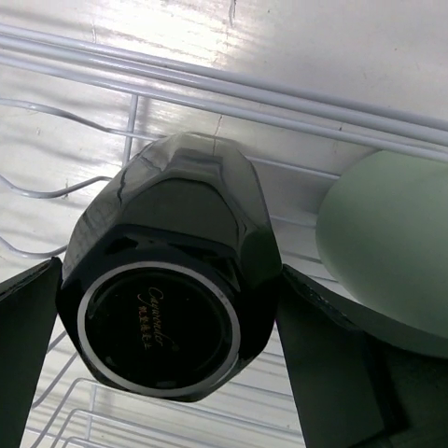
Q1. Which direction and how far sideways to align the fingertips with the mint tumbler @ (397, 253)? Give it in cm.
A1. 8.7 centimeters to the right.

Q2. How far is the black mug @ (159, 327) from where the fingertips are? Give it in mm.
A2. About 46 millimeters.

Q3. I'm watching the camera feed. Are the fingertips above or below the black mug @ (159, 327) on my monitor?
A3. Above.

